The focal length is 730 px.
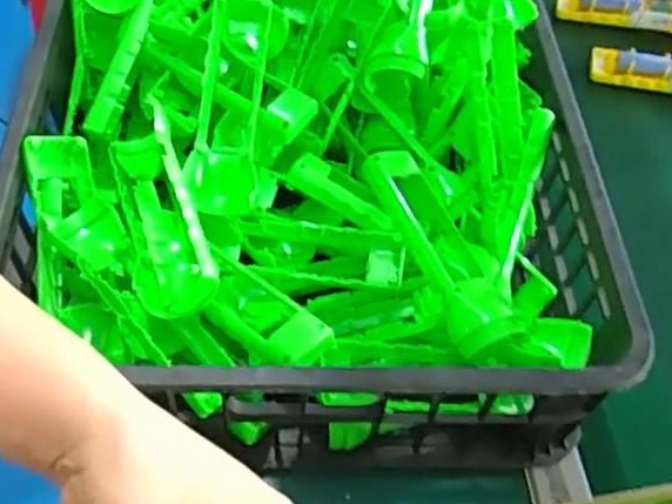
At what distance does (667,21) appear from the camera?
2.550 feet

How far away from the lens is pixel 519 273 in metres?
0.566

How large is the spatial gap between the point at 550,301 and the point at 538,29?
21.5cm

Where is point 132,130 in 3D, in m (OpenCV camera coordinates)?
(-0.174, -0.103, 0.615)

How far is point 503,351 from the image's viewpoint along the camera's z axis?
0.455 metres

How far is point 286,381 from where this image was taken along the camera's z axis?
0.405m

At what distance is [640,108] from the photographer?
75.3cm

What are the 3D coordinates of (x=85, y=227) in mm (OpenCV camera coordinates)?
(-170, -17, 491)

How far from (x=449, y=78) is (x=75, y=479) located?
390 millimetres

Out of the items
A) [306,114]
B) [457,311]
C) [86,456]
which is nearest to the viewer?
[86,456]

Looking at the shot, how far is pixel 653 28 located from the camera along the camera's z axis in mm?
779

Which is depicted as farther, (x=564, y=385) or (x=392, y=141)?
(x=392, y=141)

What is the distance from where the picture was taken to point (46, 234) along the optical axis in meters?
0.456

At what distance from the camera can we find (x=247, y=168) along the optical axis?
509mm

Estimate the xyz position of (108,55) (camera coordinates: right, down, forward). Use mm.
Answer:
(-188, -163, 596)

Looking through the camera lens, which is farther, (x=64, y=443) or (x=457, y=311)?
(x=457, y=311)

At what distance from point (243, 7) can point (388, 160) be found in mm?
154

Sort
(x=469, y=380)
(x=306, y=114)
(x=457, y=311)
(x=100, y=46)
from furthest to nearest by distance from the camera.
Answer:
(x=100, y=46)
(x=306, y=114)
(x=457, y=311)
(x=469, y=380)

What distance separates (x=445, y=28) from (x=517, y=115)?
0.280ft

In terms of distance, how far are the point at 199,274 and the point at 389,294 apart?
145 millimetres

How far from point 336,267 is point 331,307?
35 millimetres

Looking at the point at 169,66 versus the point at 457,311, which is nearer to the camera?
the point at 457,311

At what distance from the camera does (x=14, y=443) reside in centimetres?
27.1
